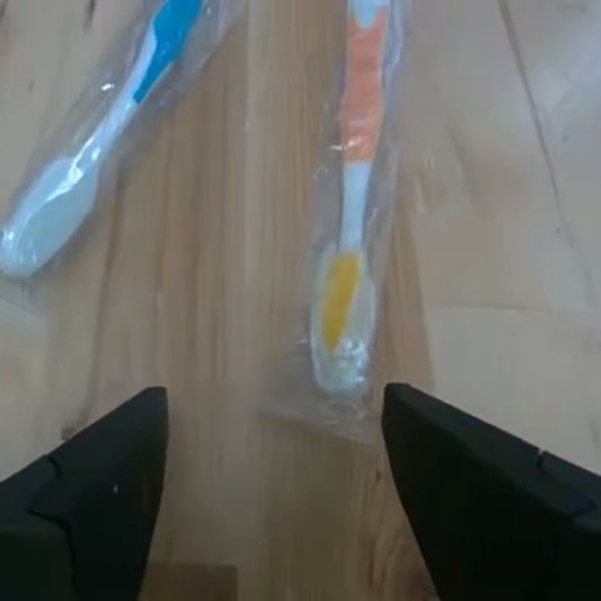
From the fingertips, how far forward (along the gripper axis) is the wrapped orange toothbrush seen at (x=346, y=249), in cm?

4 centimeters

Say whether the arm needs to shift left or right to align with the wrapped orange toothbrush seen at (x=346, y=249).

right

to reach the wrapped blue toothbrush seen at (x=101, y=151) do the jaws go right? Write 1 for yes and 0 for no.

0

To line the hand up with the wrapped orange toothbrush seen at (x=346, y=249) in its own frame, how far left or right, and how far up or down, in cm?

right 2 centimeters, then up 2 centimeters

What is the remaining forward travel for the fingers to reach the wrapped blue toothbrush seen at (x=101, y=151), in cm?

4 centimeters

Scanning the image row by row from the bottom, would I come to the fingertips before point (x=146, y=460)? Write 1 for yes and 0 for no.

0

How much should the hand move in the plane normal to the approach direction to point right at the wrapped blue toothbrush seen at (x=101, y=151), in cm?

left 4 centimeters, then up 5 centimeters

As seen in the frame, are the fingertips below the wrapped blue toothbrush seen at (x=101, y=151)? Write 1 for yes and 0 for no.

1

